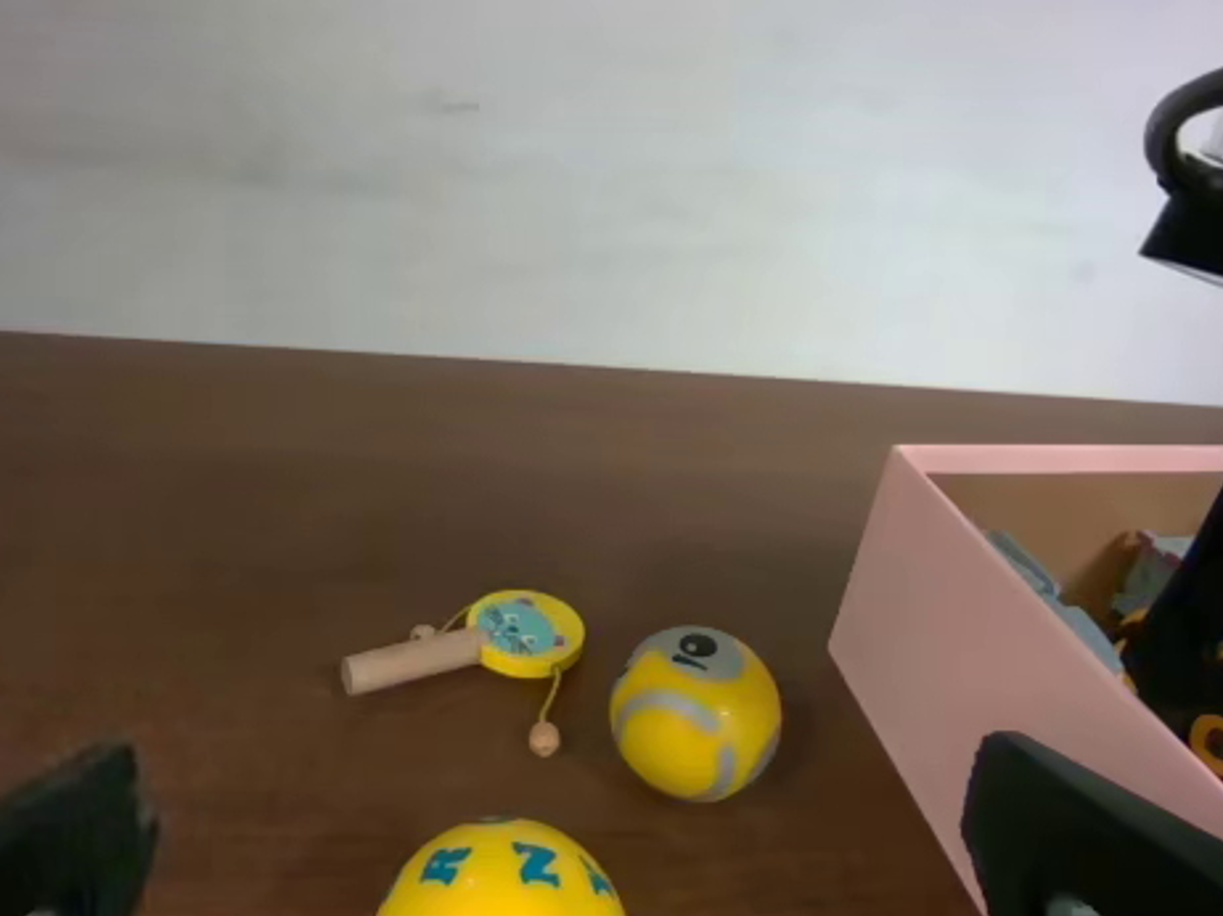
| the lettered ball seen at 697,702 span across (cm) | 5.6 |
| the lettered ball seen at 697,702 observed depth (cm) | 27.2 |
